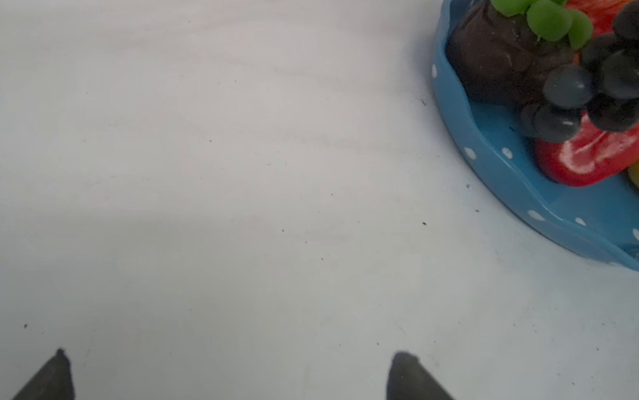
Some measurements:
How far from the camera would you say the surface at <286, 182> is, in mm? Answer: around 202 mm
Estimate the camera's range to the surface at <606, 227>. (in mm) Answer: around 279 mm
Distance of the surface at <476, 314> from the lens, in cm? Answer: around 22.4 cm
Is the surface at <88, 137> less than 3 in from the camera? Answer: no
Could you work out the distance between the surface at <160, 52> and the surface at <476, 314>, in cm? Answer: around 19.1 cm
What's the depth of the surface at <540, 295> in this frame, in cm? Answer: around 24.8 cm
